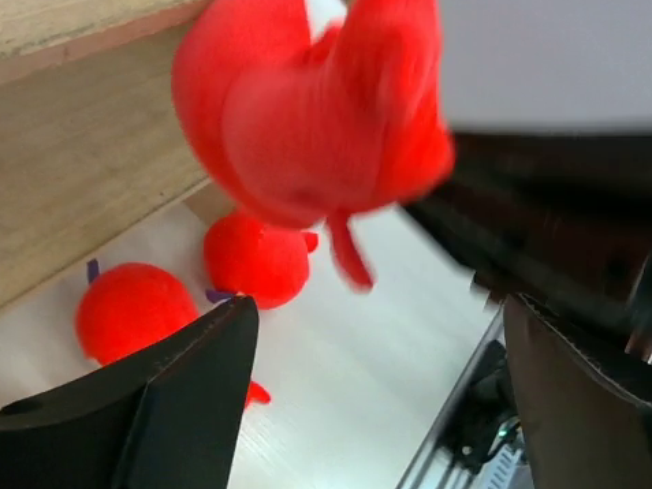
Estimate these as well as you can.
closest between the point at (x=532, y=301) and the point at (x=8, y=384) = the point at (x=532, y=301)
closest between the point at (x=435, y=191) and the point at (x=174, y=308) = the point at (x=435, y=191)
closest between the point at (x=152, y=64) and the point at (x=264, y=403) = the point at (x=152, y=64)
